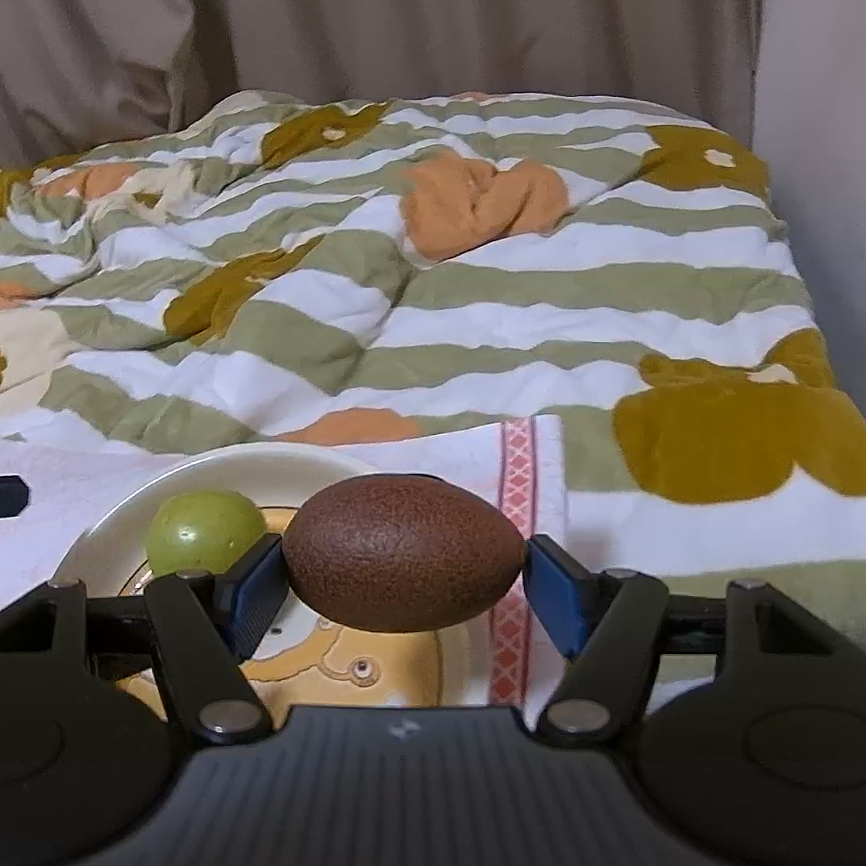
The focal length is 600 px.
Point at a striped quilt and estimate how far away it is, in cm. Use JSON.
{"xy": [291, 212], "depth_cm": 80.0}
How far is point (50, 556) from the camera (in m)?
0.28
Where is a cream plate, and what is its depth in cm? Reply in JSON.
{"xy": [309, 660], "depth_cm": 22.6}
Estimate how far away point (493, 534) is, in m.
0.13
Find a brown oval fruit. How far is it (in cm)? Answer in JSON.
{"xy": [379, 552], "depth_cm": 12.5}
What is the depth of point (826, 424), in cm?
33.7
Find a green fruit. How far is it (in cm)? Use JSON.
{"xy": [198, 531], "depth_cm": 22.1}
